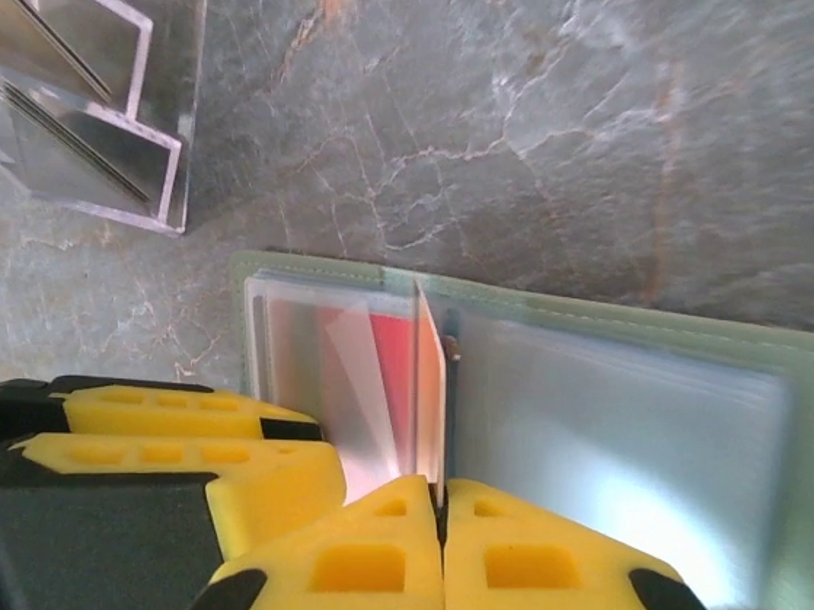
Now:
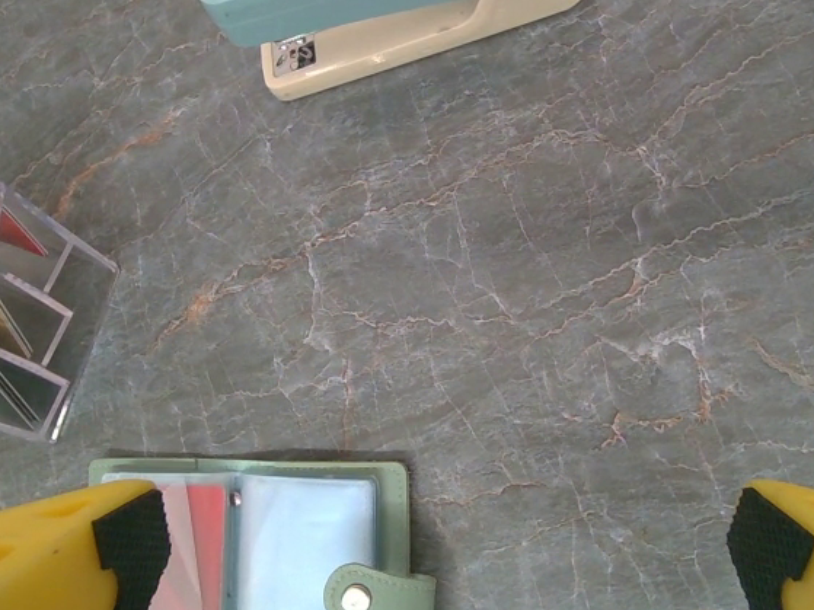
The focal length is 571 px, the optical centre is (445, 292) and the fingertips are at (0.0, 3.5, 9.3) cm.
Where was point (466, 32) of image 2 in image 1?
out of view
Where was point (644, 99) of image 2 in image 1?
out of view
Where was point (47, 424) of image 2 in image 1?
[165, 207]
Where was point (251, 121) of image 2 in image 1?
out of view
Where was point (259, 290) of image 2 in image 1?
out of view
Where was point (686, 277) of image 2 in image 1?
out of view
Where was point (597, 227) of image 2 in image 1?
out of view
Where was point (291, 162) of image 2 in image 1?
out of view
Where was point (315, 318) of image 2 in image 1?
out of view
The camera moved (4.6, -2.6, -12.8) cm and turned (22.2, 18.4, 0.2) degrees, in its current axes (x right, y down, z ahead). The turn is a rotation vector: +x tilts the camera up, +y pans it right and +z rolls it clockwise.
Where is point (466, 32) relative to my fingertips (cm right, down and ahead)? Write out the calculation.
Match in image 1: out of view, so can't triangulate
Depth: about 24.0 cm
Right of the camera = (x - centre x) * depth / focal length = (466 - 445) * 24.0 / 571 = 0.9 cm
Down from the camera = (y - centre y) * depth / focal length = (32 - 292) * 24.0 / 571 = -10.9 cm
From the fingertips = (right, down, depth) - fingertips = (0.9, -10.9, 24.0) - (0.0, 3.5, 9.3) = (0.9, -14.4, 14.7) cm
Between the fingers? no
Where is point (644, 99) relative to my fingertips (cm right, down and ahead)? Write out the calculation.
Match in image 1: out of view, so can't triangulate
Depth: about 22.0 cm
Right of the camera = (x - centre x) * depth / focal length = (644 - 445) * 22.0 / 571 = 7.7 cm
Down from the camera = (y - centre y) * depth / focal length = (99 - 292) * 22.0 / 571 = -7.4 cm
From the fingertips = (right, down, depth) - fingertips = (7.7, -7.4, 22.0) - (0.0, 3.5, 9.3) = (7.7, -10.9, 12.7) cm
Between the fingers? no
